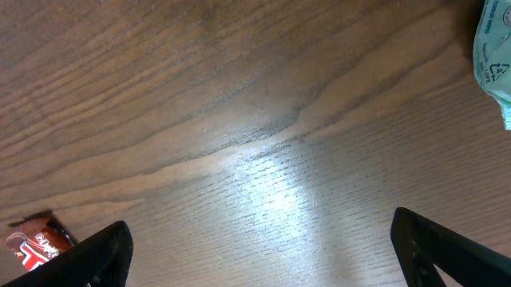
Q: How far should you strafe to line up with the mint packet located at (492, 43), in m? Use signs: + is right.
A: 0.128
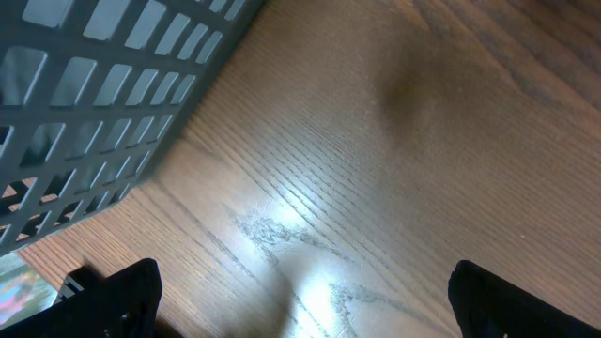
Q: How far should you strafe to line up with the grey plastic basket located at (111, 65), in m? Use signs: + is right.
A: -0.092
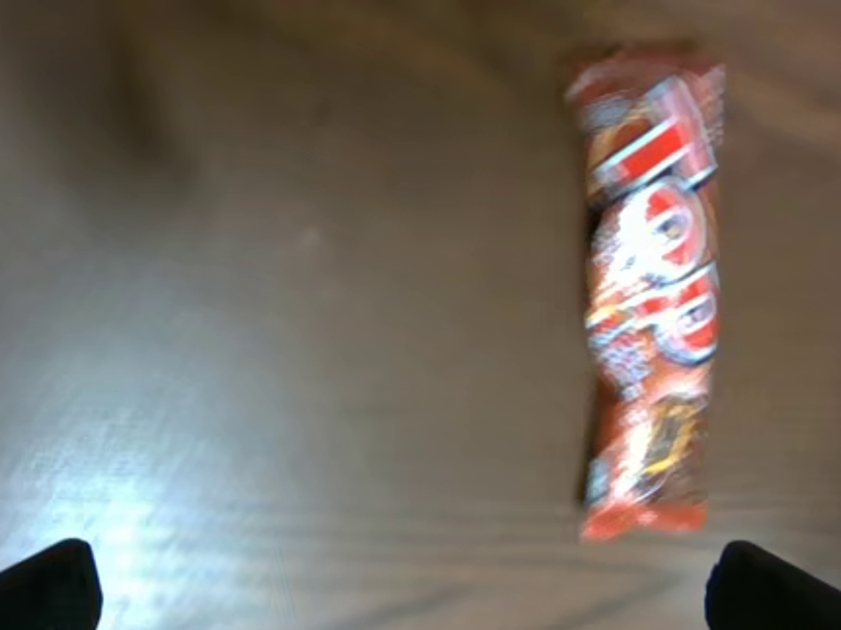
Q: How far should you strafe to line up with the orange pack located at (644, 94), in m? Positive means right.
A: 0.074
